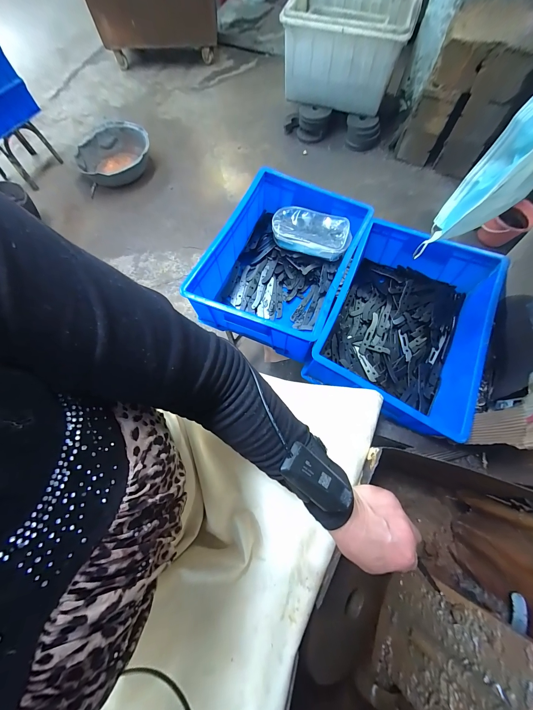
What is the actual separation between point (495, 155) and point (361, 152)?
1.926 metres

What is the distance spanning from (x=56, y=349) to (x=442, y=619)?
21.77 inches

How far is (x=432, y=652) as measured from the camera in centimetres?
34.1

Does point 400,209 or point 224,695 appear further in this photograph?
point 400,209

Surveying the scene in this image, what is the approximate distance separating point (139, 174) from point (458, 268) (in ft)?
6.333

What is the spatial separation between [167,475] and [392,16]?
99.99 inches

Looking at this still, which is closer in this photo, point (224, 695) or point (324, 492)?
point (324, 492)

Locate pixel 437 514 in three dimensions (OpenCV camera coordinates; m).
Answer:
(0.330, 0.307, 0.493)

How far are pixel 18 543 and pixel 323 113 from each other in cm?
239.1

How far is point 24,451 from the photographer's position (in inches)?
4.85

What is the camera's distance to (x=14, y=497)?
121 millimetres

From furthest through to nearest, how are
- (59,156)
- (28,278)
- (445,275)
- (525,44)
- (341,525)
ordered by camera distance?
1. (59,156)
2. (525,44)
3. (445,275)
4. (341,525)
5. (28,278)

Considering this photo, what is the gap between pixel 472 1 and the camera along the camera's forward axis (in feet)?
4.467

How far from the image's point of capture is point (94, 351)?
146mm

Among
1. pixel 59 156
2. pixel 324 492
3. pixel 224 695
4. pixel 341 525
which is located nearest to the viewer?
pixel 324 492

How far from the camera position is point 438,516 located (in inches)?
19.35

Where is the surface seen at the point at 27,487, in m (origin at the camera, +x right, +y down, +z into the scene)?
(-0.118, 0.066, 0.126)

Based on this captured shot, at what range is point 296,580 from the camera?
1.038 ft

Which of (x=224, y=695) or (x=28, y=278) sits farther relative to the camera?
(x=224, y=695)

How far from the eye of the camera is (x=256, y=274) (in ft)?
2.240

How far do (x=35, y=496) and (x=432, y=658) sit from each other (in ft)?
1.695

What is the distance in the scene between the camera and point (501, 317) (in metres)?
0.521

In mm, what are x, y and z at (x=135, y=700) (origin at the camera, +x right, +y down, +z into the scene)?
(-145, 383, 283)
